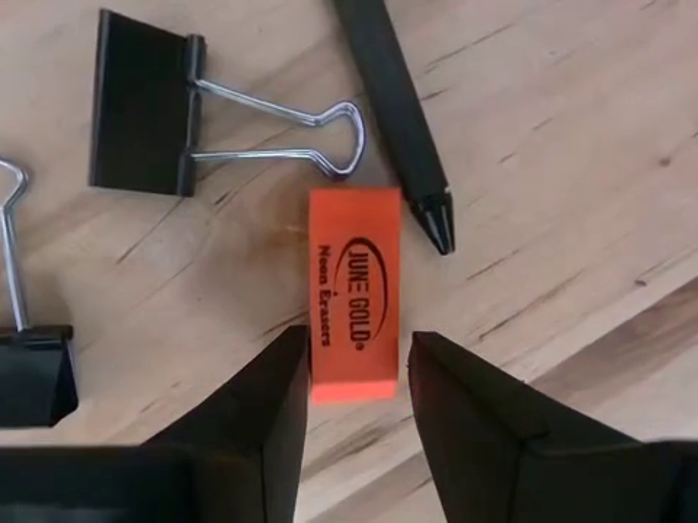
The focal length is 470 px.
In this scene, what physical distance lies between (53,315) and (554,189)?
115 mm

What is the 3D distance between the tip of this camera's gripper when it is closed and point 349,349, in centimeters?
1.3

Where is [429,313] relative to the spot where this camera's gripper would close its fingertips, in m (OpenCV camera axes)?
(0.015, -0.007, 0.000)

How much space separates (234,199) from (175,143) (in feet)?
0.05

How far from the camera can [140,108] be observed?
0.09 m

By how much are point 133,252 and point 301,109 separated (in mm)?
47

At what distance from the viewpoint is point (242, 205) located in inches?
3.92

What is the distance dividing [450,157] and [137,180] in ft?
0.22

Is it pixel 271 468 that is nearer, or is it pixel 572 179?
pixel 271 468

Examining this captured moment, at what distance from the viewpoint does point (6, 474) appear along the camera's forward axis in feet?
0.11

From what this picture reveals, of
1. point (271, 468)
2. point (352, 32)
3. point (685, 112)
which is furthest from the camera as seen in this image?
point (685, 112)

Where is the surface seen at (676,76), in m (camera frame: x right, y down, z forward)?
(0.076, -0.043, 0.114)

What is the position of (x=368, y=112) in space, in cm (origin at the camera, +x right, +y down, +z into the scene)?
(0.4, -3.2, 10.2)

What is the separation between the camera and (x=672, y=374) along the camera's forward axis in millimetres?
123

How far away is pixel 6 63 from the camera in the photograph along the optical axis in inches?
3.48

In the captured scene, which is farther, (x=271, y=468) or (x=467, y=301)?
(x=467, y=301)

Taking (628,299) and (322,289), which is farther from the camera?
(628,299)

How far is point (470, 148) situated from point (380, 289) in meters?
0.04

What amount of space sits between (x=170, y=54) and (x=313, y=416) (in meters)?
0.08

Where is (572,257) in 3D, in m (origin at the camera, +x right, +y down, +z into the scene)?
(0.052, -0.001, 0.115)

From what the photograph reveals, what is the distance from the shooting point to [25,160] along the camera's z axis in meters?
0.09

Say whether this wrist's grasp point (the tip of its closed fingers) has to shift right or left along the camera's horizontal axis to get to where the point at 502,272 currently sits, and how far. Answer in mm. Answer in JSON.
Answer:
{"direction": "right", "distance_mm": 32}

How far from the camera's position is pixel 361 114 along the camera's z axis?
0.10m

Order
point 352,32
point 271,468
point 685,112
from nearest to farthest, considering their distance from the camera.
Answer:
point 271,468, point 352,32, point 685,112

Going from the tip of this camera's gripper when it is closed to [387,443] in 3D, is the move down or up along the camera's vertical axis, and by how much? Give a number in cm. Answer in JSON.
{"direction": "down", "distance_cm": 2.5}

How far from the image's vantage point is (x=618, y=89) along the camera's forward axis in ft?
0.37

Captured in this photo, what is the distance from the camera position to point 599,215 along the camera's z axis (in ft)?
0.38
